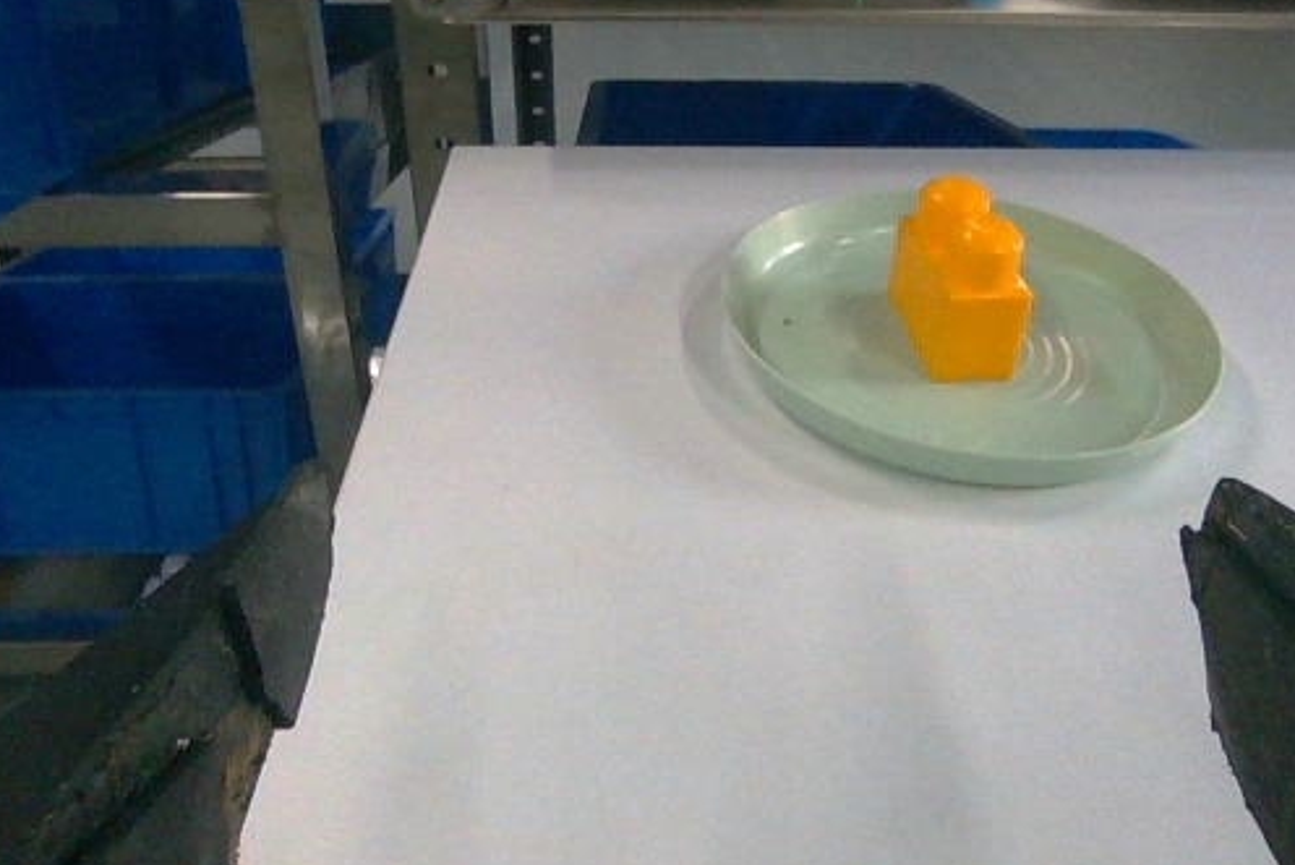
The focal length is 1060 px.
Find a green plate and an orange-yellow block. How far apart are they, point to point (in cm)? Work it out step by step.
Green plate: pixel (1121, 364), depth ≈ 39.1 cm
Orange-yellow block: pixel (959, 293), depth ≈ 36.4 cm
Gap in the image plane ≈ 7.2 cm
Depth gap = 39.1 − 36.4 = 2.7 cm
Straight-line distance = √(gap in the image plane² + depth gap²) = √(7.2² + 2.7²) = 7.7 cm
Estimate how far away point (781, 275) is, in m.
0.436
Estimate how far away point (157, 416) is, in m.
0.894
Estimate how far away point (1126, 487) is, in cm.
33.9
